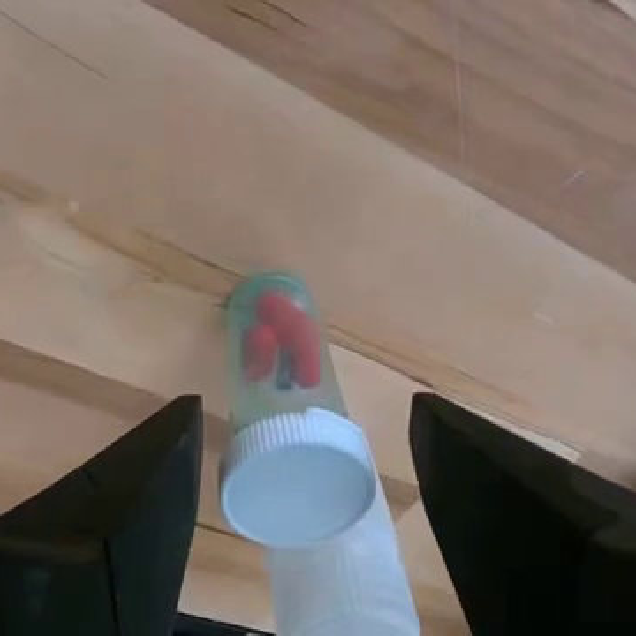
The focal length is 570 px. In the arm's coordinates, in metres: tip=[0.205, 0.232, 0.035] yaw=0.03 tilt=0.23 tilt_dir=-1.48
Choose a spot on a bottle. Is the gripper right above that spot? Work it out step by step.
Bottle: at (288, 451)
Where the gripper would land: (316, 414)
Gap right in the picture: about -0.007 m
Gap up in the picture: about 0.006 m, ignoring height (the point only appears below the landing spot because of the viewpoint)
Picture right, in the arm's axes = (cos(yaw), sin(yaw)) = (cos(0.03), sin(0.03)) = (1.000, 0.030)
Picture up, in the arm's axes = (-sin(yaw), cos(yaw)) = (-0.030, 1.000)
Move = gap right * picture right + gap up * picture up = -0.007 * (1.000, 0.030) + 0.006 * (-0.030, 1.000) = (-0.007, 0.006) m
Goal = tip + move = (0.205, 0.232) + (-0.007, 0.006) = (0.198, 0.238) m
Length of the move = sqrt((-0.007)^2 + 0.006^2) = 0.009 m
Lined up (within 0.02 m)? 0.009 < 0.02, so yes
